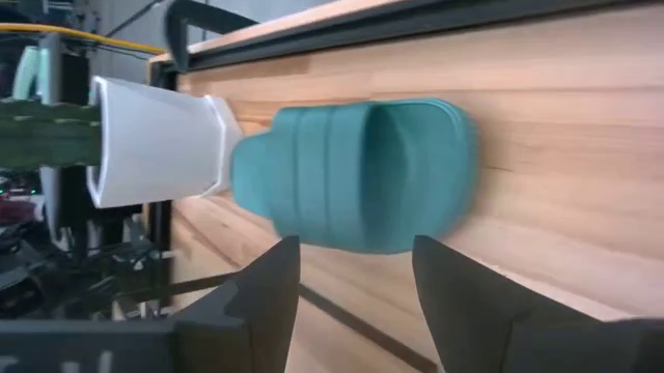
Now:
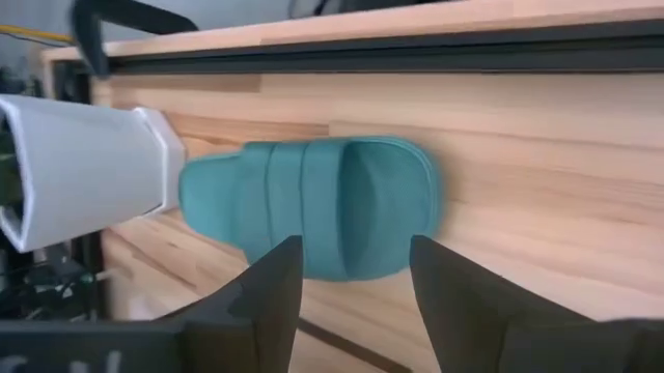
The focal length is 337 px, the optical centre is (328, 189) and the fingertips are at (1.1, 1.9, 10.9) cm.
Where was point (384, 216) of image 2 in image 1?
[413, 184]
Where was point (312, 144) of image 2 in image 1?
[339, 108]
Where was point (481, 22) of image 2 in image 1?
out of view
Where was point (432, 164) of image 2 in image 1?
[466, 124]
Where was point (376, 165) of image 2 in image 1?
[407, 130]
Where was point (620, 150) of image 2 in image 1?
out of view
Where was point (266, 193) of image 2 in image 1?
[293, 158]
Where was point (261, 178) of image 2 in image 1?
[290, 146]
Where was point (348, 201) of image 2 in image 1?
[374, 168]
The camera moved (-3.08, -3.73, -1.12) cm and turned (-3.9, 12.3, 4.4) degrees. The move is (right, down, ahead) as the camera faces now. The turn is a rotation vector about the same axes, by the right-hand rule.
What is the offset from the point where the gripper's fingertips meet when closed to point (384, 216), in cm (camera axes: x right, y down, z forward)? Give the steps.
Match in image 1: (413, 184)
Lens distortion: small
Corrected for the turn = (413, 184) rotated by (3.9, -12.3, -4.4) degrees = (338, 158)
Parallax in y = 158 - 216 = -58 px
Pixels from centre = 158 - 189 = -31 px
Depth = (focal length * move down - pixels from centre * move ahead) / parallax = (337 * (-3.73) - (-31) * (-1.12)) / (-58) = (-1257.01 - 34.72) / (-58) = -1291.73 / (-58) = 22.3 cm
Right of the camera = (x - centre x) * depth / focal length = (384 - 328) * 22.3 / 337 = 3.7 cm
Down from the camera = (y - centre y) * depth / focal length = (216 - 189) * 22.3 / 337 = 1.8 cm
Offset = (right, down, depth) - fingertips = (3.7, 1.8, 22.3) - (1.1, 1.9, 10.9) = (2.6, -0.1, 11.4) cm
Between the fingers? no
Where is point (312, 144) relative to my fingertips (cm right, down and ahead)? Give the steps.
Match in image 1: (339, 108)
Lens distortion: small
Corrected for the turn = (339, 108) rotated by (3.9, -12.3, -4.4) degrees = (258, 84)
Parallax in y = 84 - 144 = -60 px
Pixels from centre = 84 - 189 = -105 px
Depth = (focal length * move down - pixels from centre * move ahead) / parallax = (337 * (-3.73) - (-105) * (-1.12)) / (-60) = (-1257.01 - 117.6) / (-60) = -1374.61 / (-60) = 22.9 cm
Right of the camera = (x - centre x) * depth / focal length = (312 - 328) * 22.9 / 337 = -1.1 cm
Down from the camera = (y - centre y) * depth / focal length = (144 - 189) * 22.9 / 337 = -3.1 cm
Offset = (right, down, depth) - fingertips = (-1.1, -3.1, 22.9) - (1.1, 1.9, 10.9) = (-2.2, -5.0, 12.0) cm
Between the fingers? no
